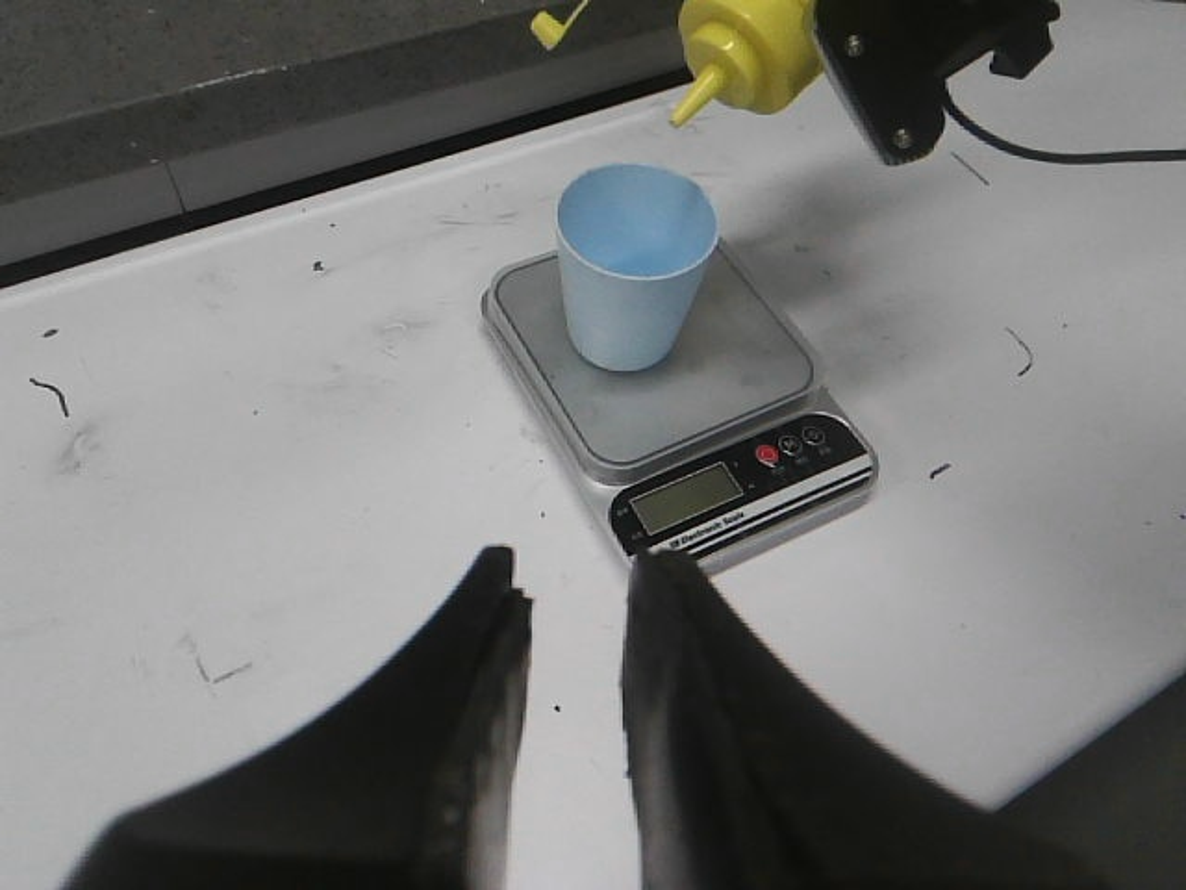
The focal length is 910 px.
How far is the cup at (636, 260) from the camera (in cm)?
43.7
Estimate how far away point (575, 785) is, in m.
0.38
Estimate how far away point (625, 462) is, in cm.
43.3
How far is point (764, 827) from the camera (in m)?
0.07
